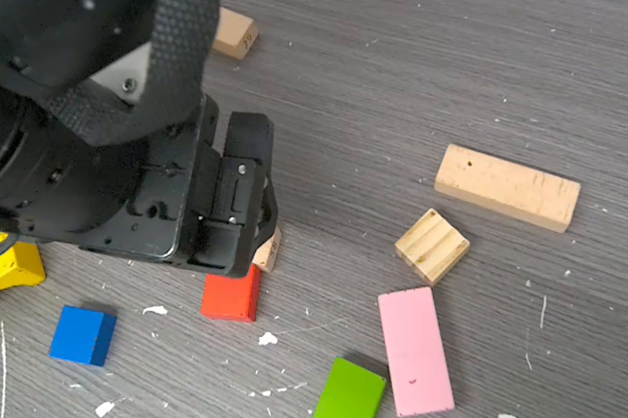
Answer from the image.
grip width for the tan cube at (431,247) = 30 mm
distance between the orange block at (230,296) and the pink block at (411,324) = 103 mm
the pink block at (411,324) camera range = 275 mm
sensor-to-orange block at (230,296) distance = 301 mm
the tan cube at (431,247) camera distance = 288 mm
